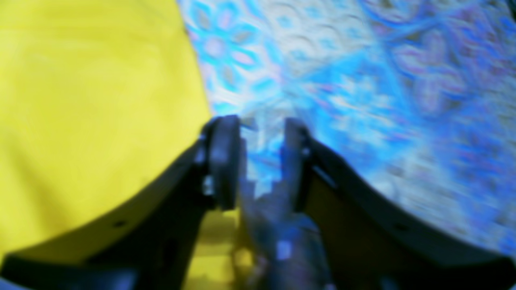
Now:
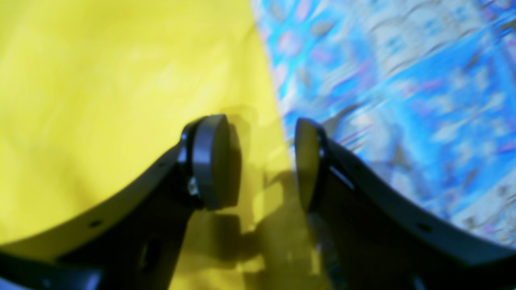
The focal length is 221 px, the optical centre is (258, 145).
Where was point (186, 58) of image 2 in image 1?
[118, 54]
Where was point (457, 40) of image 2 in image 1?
[353, 51]
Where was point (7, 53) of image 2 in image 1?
out of view
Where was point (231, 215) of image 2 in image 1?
hidden
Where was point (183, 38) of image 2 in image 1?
[115, 36]
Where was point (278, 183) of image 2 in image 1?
hidden
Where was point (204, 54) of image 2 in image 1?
[136, 51]
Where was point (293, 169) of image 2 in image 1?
hidden
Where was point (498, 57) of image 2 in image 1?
[384, 66]
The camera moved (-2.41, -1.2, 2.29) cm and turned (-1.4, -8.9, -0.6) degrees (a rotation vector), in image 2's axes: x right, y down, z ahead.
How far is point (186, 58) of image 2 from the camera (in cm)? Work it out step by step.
Same point in image 1: (118, 54)
Lens distortion: small
Corrected for the turn = (118, 54) rotated by (1.4, 8.9, 0.6) degrees = (162, 54)
Shift in x = 162 − 186 = -24 px
Pixels from centre = 162 − 258 = -96 px
Depth = (focal length × move right − pixels from centre × move ahead) / shift = (221 × (-2.41) − (-96) × 2.29) / (-24) = (-532.61 − (-219.84)) / (-24) = -312.77 / (-24) = 13.0 cm
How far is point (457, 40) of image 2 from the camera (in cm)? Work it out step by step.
Same point in image 1: (353, 51)
Lens distortion: small
Corrected for the turn = (353, 51) rotated by (1.4, 8.9, 0.6) degrees = (400, 37)
Shift in x = 400 − 457 = -57 px
Pixels from centre = 400 − 258 = 142 px
Depth = (focal length × move right − pixels from centre × move ahead) / shift = (221 × (-2.41) − 142 × 2.29) / (-57) = (-532.61 − 325.18) / (-57) = -857.79 / (-57) = 15.0 cm
